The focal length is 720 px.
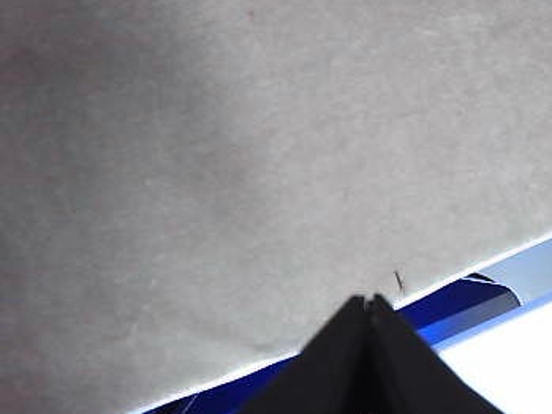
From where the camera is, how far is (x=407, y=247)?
32.7 centimetres

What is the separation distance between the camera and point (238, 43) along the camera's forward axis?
1.067 ft

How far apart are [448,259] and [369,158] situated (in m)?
0.060

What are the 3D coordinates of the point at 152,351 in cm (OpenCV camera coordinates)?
(-4.9, 5.8, 30.0)

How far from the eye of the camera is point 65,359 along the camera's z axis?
0.964ft

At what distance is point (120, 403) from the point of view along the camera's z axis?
29.5 centimetres

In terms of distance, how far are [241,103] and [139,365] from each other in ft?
0.386

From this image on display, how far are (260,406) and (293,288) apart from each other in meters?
0.222

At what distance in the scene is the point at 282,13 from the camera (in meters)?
0.331

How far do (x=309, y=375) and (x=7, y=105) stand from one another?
24.1cm

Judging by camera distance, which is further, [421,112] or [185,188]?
[421,112]

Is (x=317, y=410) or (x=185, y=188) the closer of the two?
(x=317, y=410)

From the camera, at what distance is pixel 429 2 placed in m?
0.347

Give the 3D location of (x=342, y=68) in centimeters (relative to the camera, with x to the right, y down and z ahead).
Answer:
(3.1, -6.5, 33.3)

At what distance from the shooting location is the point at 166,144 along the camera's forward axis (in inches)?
12.32

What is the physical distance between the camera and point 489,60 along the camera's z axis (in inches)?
13.73

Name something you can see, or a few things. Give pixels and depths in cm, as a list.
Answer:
- dark grey table (323, 78): 33.1 cm

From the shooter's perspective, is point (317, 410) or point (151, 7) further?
point (151, 7)
